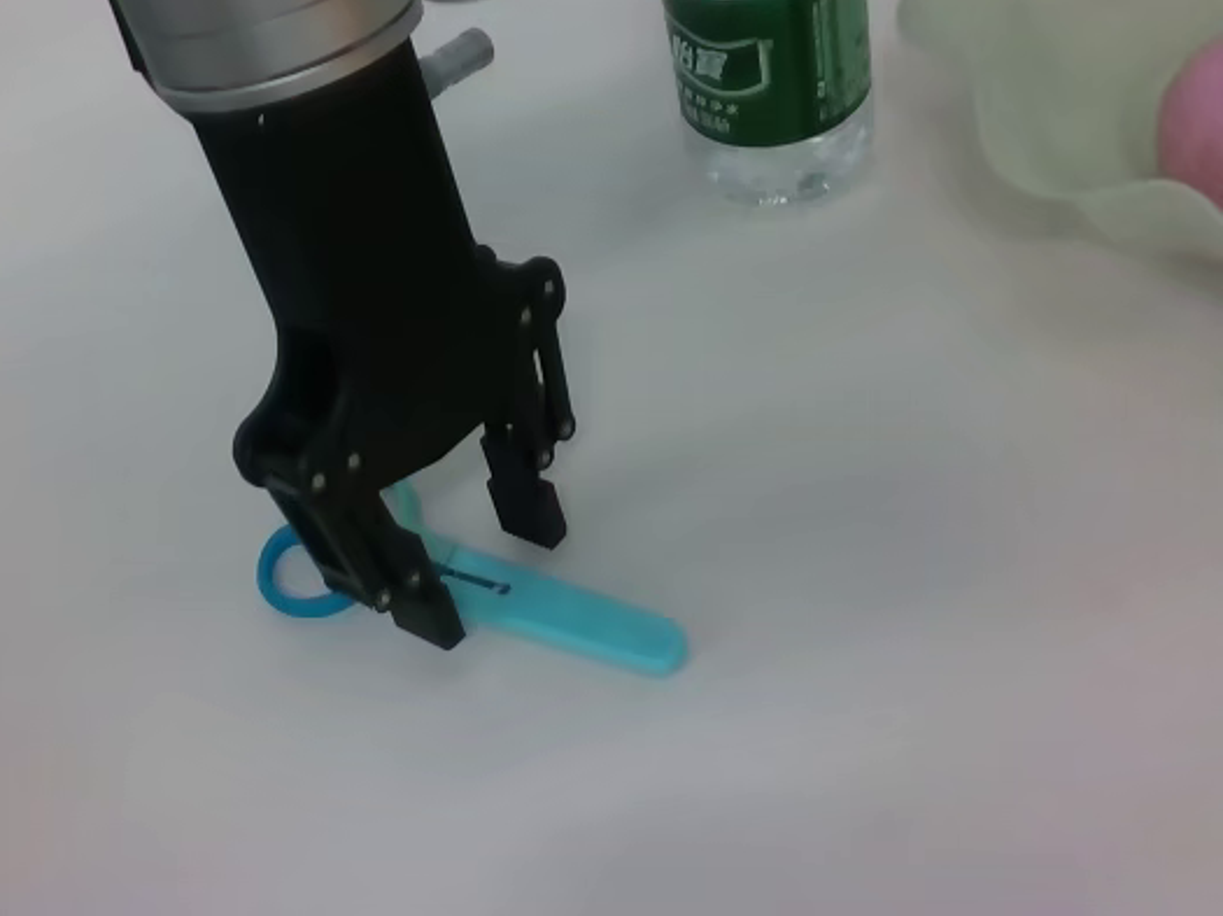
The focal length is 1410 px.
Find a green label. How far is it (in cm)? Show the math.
Location: (774, 66)
Edge pixels: (677, 72), (867, 37)
Apparent size = √((867 - 677)² + (72 - 37)²) = 193 px
Real size ≈ 5.5 cm
Distance from the camera = focal length × real size / apparent size = 1410 × 5.5 / 193 = 40.2 cm
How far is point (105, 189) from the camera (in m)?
0.543
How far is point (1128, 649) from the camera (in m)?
0.324
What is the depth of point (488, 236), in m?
0.473
